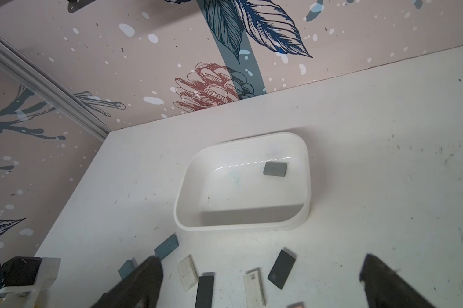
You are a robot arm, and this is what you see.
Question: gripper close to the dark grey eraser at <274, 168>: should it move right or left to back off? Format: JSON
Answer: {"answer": "left"}

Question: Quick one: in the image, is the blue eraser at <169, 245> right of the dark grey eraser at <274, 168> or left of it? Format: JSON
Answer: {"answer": "left"}

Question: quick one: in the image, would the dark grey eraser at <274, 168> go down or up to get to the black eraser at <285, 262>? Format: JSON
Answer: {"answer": "down"}

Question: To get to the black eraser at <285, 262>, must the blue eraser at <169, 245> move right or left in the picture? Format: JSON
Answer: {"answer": "right"}

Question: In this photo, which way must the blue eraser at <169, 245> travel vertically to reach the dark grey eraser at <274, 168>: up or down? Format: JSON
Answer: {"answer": "up"}

